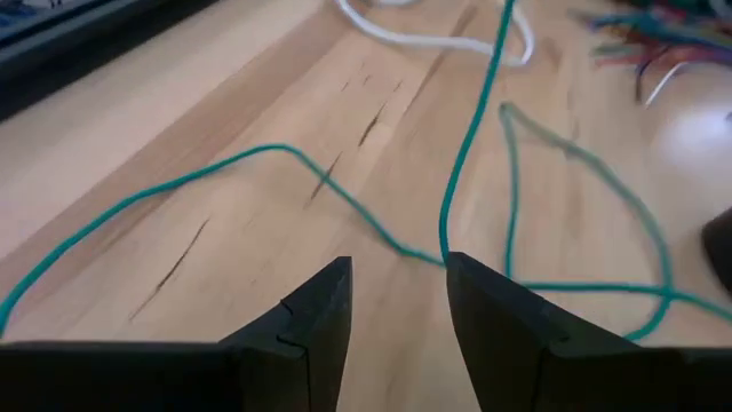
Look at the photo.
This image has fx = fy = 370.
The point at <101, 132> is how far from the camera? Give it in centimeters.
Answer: 15.3 centimeters.
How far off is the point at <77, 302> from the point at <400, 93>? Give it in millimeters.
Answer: 168 millimeters.
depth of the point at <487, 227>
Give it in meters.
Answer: 0.156 meters.
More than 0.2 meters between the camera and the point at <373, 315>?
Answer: No.
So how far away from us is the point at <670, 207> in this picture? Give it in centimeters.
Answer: 18.4 centimeters.
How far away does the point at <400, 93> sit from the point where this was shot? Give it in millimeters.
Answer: 203 millimeters.
